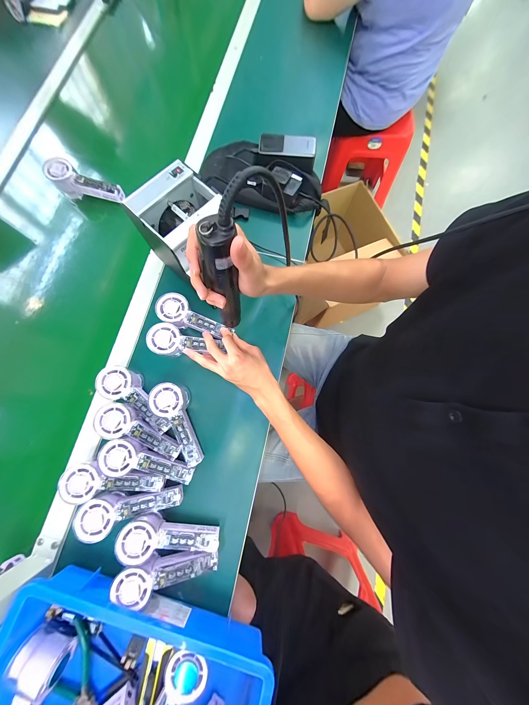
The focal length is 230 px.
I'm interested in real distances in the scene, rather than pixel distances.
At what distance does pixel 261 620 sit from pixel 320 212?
3.045ft

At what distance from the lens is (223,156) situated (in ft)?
1.71

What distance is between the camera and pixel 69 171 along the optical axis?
1.649 ft

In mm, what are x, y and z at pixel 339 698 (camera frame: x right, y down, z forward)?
(129, 597, 390)

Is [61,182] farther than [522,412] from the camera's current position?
Yes

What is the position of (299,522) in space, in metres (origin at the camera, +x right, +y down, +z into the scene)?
(0.161, 0.774, 1.034)

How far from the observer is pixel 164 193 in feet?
1.24

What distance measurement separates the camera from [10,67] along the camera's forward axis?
0.79m

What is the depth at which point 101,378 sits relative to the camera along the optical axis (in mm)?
390

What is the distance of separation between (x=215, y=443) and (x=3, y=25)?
143.3cm

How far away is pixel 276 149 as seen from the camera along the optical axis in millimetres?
517

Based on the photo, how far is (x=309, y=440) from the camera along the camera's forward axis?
385 mm

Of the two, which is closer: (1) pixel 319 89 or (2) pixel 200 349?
(2) pixel 200 349

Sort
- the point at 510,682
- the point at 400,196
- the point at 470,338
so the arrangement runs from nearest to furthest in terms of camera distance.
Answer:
the point at 510,682 → the point at 470,338 → the point at 400,196

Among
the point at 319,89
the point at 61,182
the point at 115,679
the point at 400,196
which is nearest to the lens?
the point at 115,679

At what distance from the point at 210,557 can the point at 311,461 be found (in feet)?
0.72

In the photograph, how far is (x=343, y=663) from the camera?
1.438ft

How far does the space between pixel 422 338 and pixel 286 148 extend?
1.723ft

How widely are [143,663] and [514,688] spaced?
49.0cm

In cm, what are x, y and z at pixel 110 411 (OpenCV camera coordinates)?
(-25.7, 9.9, 37.9)

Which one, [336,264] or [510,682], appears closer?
[510,682]

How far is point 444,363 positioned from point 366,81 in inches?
45.29

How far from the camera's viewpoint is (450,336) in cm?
24.3
